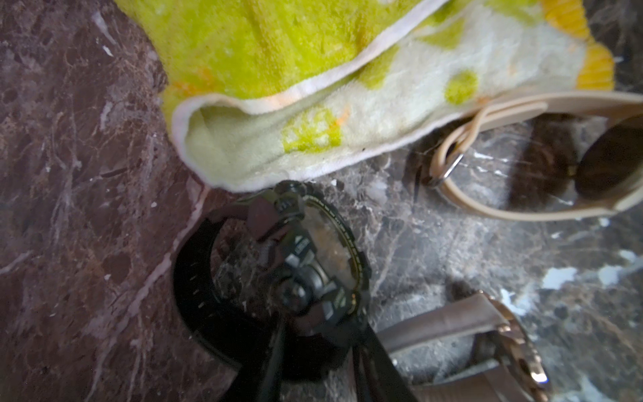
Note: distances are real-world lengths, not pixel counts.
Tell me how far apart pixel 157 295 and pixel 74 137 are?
0.100 meters

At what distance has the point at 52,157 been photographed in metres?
0.133

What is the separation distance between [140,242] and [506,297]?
186mm

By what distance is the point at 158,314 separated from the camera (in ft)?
0.399

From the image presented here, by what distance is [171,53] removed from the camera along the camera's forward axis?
0.105 m

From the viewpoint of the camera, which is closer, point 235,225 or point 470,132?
point 470,132

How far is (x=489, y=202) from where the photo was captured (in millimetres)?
105

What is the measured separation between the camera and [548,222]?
0.334ft

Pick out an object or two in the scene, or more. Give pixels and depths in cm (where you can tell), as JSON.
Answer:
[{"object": "dial", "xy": [328, 243]}, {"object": "marble tabletop", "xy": [69, 174], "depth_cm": 13.1}, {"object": "black watch", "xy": [305, 274]}]

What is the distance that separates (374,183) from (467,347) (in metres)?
0.082

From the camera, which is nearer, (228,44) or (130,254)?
(228,44)

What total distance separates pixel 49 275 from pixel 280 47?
176 millimetres

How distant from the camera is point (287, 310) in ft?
0.218

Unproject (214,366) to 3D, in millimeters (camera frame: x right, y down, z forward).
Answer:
(-52, 83, 117)

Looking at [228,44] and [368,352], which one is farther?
[228,44]

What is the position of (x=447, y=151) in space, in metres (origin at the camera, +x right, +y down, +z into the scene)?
(0.056, -0.017, 0.096)

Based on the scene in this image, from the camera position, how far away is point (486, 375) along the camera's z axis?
9.9 cm

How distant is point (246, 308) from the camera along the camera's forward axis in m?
0.116
